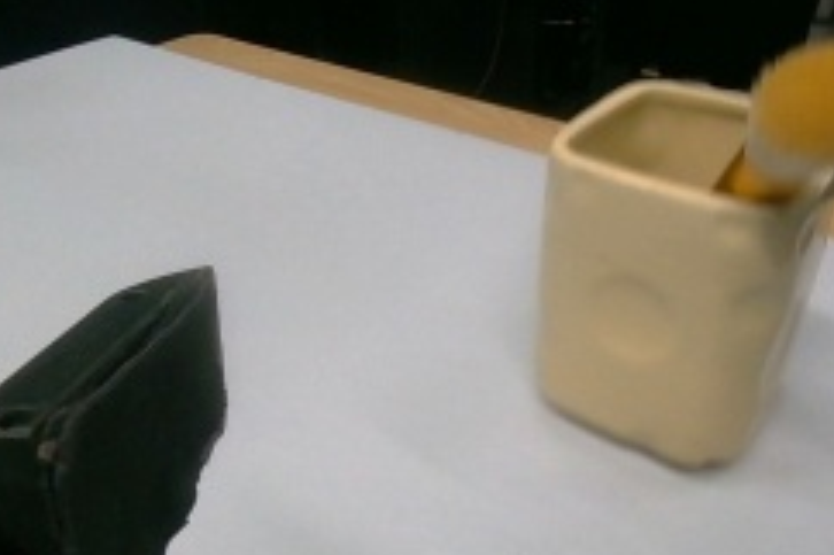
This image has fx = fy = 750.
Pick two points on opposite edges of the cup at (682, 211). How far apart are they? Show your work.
Actual size: about 13.2 cm
Edge pixels: (609, 432), (722, 92)
Size in pixels = sqrt((722 - 609)^2 + (432 - 92)^2) = 358 px
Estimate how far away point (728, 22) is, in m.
2.16
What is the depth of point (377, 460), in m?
0.28
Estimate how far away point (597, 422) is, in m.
0.28
